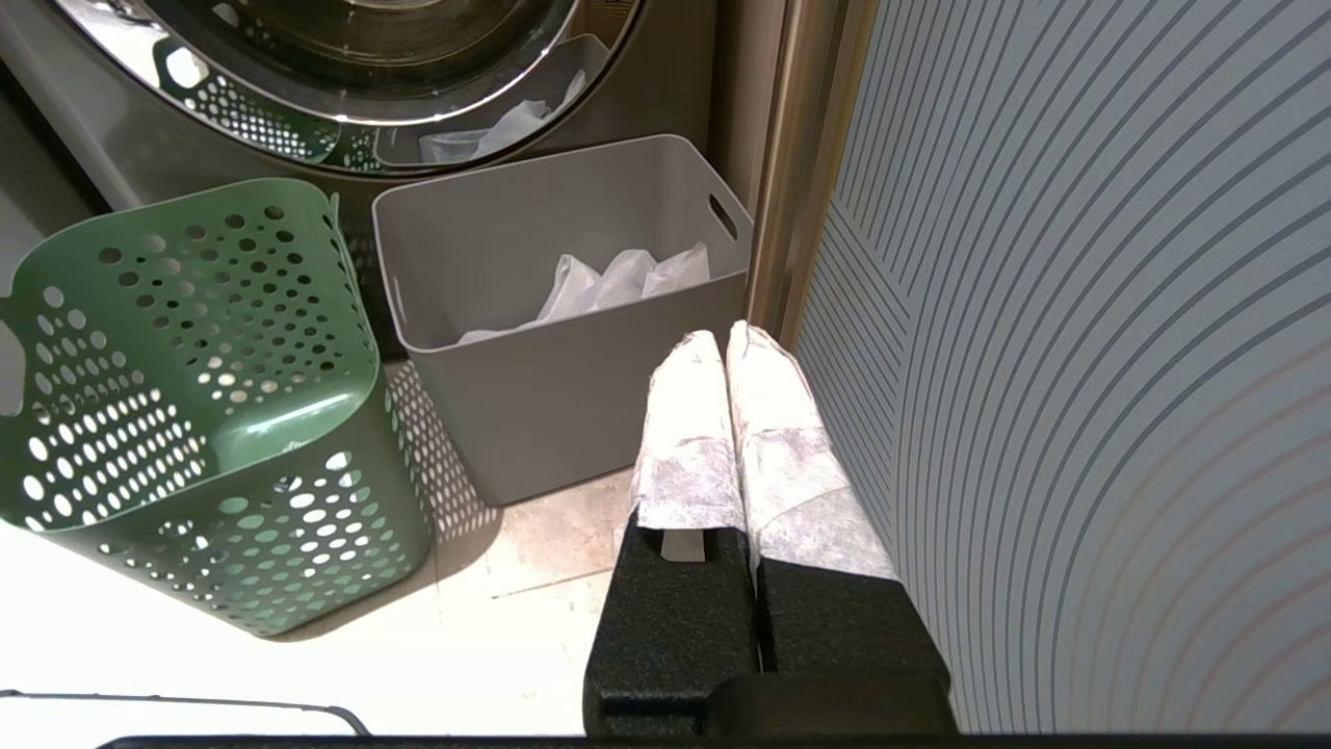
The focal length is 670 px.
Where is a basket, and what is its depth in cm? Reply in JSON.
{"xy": [188, 313], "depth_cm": 71.6}
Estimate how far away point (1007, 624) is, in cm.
35.5
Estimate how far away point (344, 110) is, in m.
0.63
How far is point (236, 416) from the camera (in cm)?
81.1
